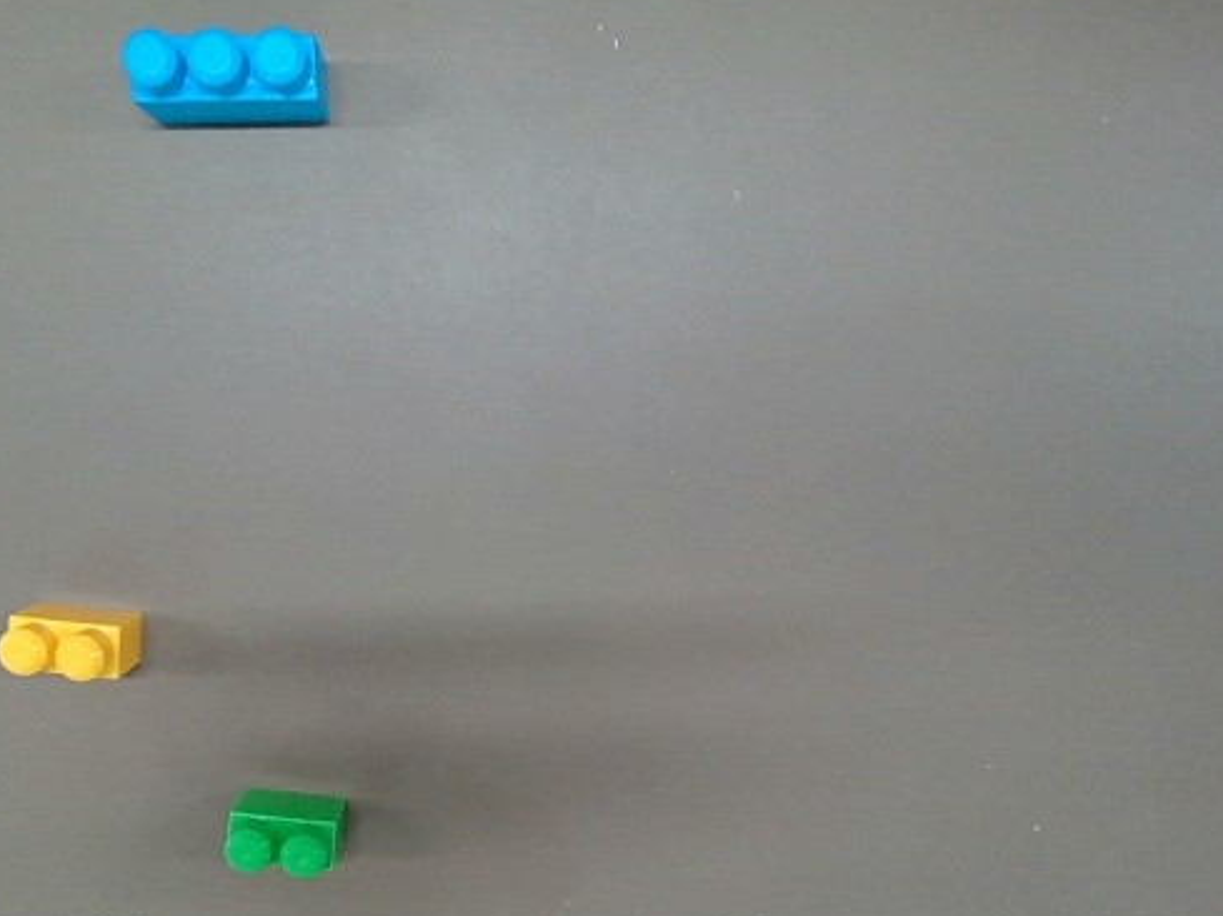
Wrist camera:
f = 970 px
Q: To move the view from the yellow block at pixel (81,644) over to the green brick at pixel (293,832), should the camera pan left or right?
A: Right.
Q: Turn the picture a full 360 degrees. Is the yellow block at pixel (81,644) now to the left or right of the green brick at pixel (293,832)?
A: Left.
